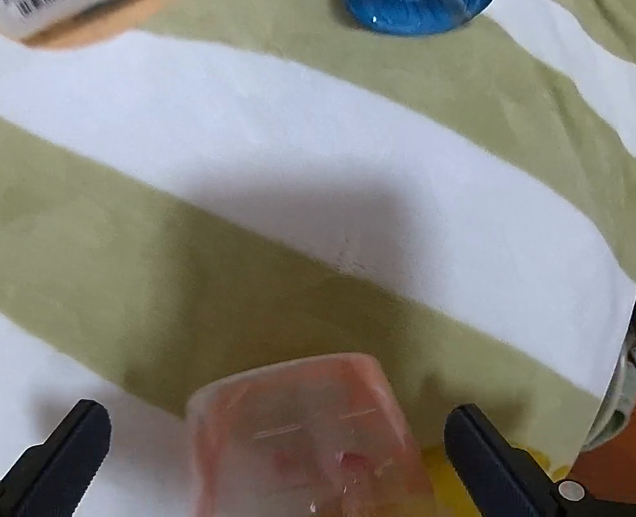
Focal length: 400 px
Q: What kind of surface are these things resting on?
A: They are on a fabric with wide olive-green and white stripes.
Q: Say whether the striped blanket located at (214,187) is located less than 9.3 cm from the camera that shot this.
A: no
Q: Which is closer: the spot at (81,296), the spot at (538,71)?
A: spot at (81,296)
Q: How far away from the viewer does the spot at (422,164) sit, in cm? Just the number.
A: 12.9
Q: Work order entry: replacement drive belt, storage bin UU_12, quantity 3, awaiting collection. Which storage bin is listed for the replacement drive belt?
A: Bin UU_12
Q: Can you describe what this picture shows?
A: Two dark gripper fingers reach in from the bottom around a translucent, pinkish container, above green-and-white striped fabric with a blue object and a white item with a barcode partly visible at the top edge.
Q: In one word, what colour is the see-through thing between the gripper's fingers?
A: Pinkish
